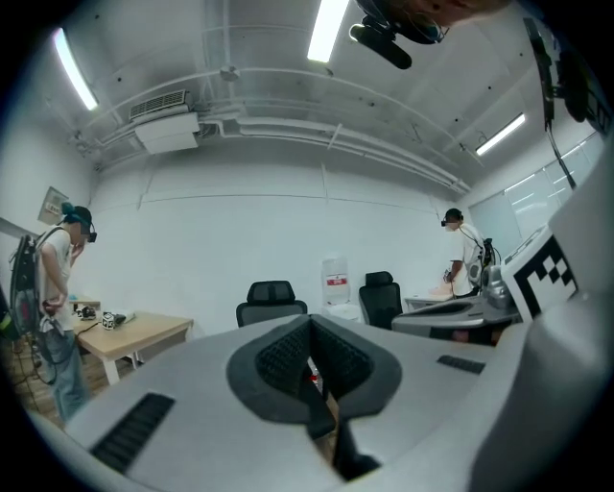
[request] What's the range from the camera to point column 377, row 282, in metres?
[reply] Approx. 1.51 meters
[request] Tell me the distance from the viewpoint to the chair at column 271, row 300. (Unit: metres)
[reply] Approx. 1.01 meters
[request] Can you tell if point column 297, row 274 is closer to the camera than point column 419, row 262? Answer yes or no.
[reply] Yes
[request] How far away does point column 229, row 167 sit from the point where this was shot, in metres?
[reply] Approx. 1.59 meters
[request] What's the camera depth reading for point column 367, row 199, in metres?
[reply] Approx. 1.89 meters
[request] What depth would a depth sensor at the camera report for point column 366, row 238, in metres?
[reply] Approx. 1.72 meters
[request] Taking depth into account, what's the distance between point column 297, row 274 and the chair at column 271, row 300, in metres?
[reply] Approx. 0.49 meters
